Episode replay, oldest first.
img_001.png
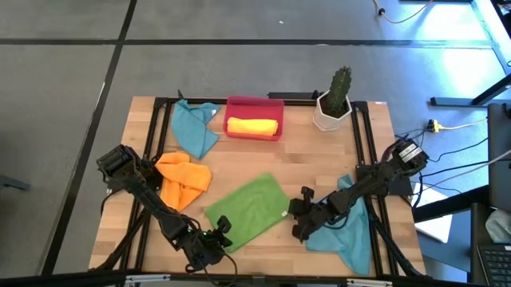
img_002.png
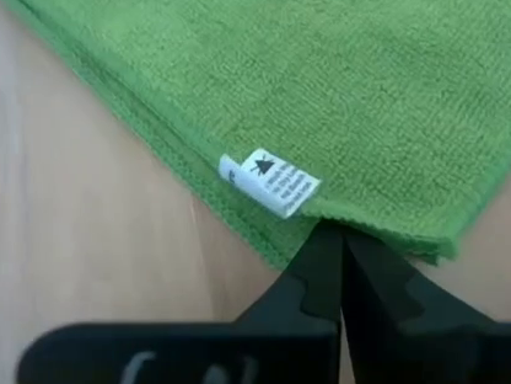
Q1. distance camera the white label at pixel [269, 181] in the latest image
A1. 10.5 cm.

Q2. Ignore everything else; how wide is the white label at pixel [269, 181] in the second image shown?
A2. Maybe 1.3 cm.

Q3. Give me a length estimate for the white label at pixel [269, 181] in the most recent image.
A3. Maybe 2.6 cm.

